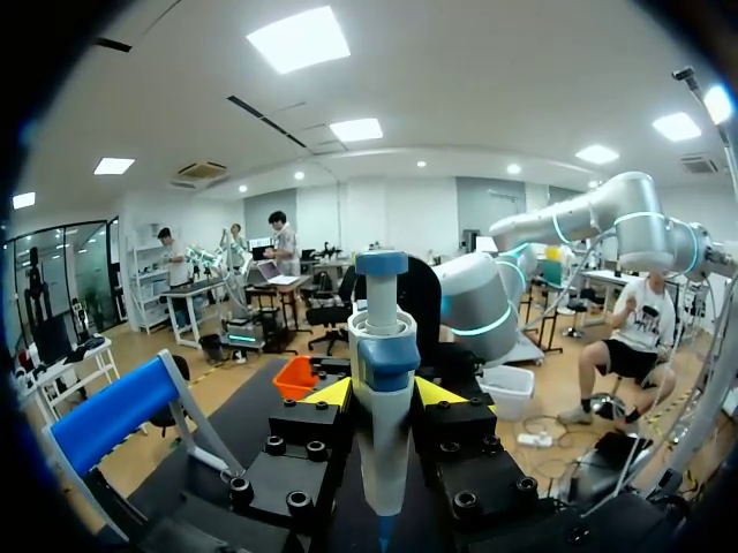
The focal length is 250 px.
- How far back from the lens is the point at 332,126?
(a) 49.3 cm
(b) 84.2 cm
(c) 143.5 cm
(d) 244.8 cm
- d
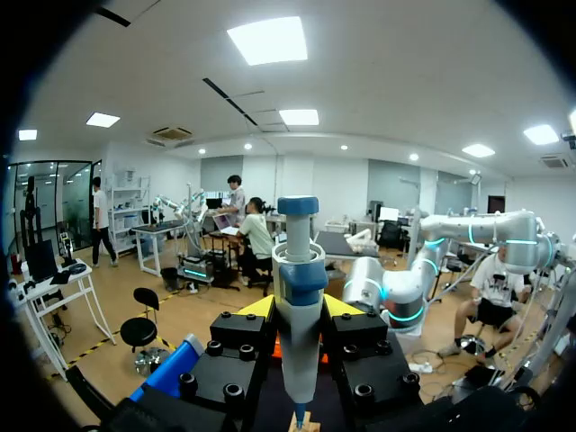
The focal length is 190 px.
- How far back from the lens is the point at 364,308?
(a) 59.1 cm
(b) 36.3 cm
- b
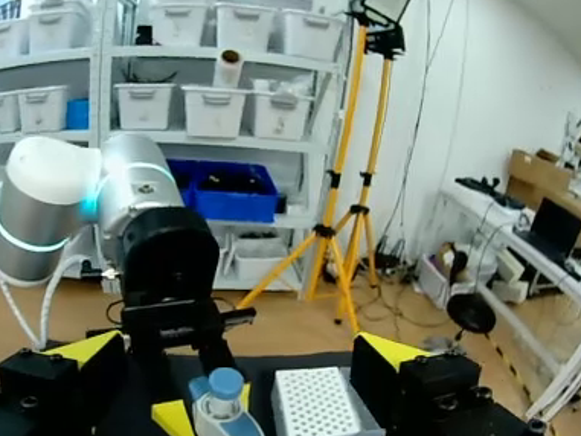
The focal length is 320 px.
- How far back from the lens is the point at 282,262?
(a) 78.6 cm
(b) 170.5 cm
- b
